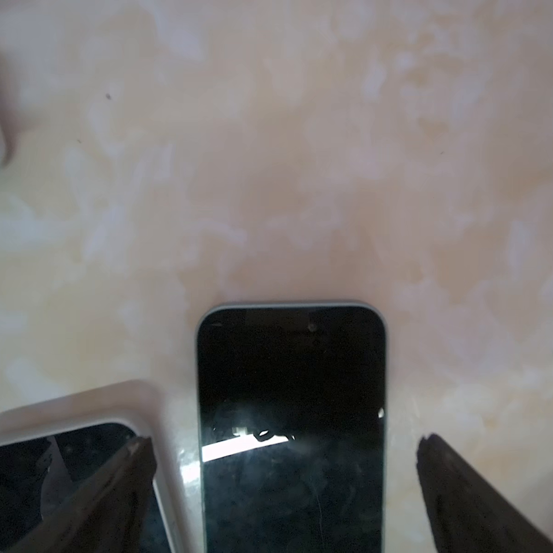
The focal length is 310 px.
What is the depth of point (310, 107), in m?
0.117
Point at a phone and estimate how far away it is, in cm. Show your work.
Location: (291, 363)
Endpoints: (199, 428), (385, 428)
Size in pixels = 385 - 199 = 186 px
Real size: about 7.4 cm
Distance from the camera = focal length * real size / size in pixels = 310 * 7.4 / 186 = 12.3 cm
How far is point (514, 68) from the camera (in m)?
0.119
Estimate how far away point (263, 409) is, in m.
0.122
